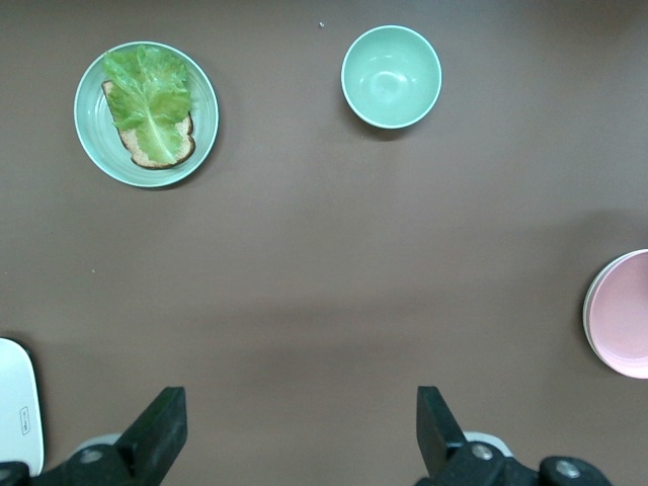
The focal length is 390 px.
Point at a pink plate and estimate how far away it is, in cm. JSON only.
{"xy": [624, 314], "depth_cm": 59.2}
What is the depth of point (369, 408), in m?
0.61
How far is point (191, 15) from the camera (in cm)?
55.8
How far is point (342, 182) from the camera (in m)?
0.58
